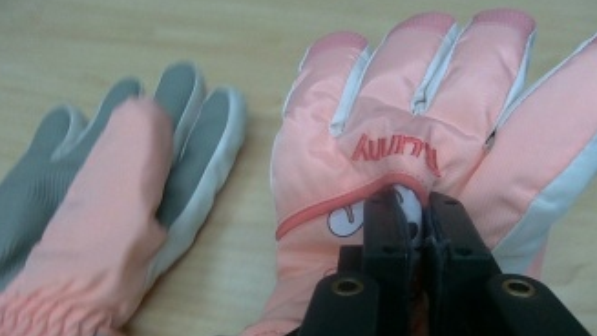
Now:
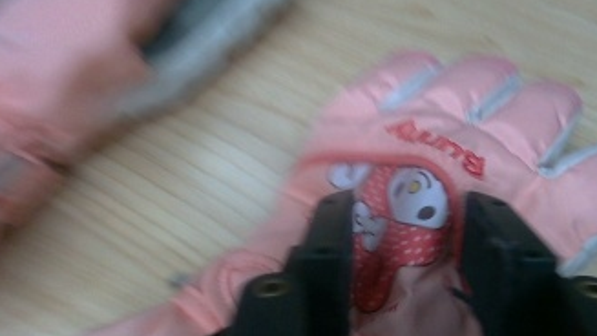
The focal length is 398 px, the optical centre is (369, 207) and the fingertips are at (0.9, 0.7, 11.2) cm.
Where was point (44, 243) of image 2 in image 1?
out of view
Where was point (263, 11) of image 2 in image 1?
[230, 152]
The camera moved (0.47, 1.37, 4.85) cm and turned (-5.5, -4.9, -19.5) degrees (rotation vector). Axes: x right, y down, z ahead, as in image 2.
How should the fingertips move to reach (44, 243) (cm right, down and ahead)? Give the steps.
Same point in image 1: out of view, so can't triangulate
Estimated depth: about 13.2 cm
Right of the camera = (x - centre x) * depth / focal length = (44 - 369) * 13.2 / 398 = -10.8 cm
Down from the camera = (y - centre y) * depth / focal length = (243 - 207) * 13.2 / 398 = 1.2 cm
Offset = (right, down, depth) - fingertips = (-10.8, 1.2, 13.2) - (0.9, 0.7, 11.2) = (-11.7, 0.5, 2.0) cm
If I closed now, would that point be between the fingertips? no
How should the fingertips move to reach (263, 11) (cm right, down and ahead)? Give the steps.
Same point in image 1: (230, 152)
Lens distortion: small
With the camera's turn undone = (230, 152) rotated by (5.5, 4.9, 19.5) degrees = (296, 77)
Disparity in y = 77 - 11 = 66 px
Pixels from centre = 77 - 207 = -130 px
Depth = (focal length * move down - pixels from centre * move ahead) / disparity = (398 * 1.37 - (-130) * 4.85) / 66 = (545.26 - (-630.5)) / 66 = 1175.76 / 66 = 17.8 cm
Right of the camera = (x - centre x) * depth / focal length = (263 - 369) * 17.8 / 398 = -4.7 cm
Down from the camera = (y - centre y) * depth / focal length = (11 - 207) * 17.8 / 398 = -8.8 cm
Offset = (right, down, depth) - fingertips = (-4.7, -8.8, 17.8) - (0.9, 0.7, 11.2) = (-5.6, -9.5, 6.6) cm
If I closed now, would that point be between the fingertips? no
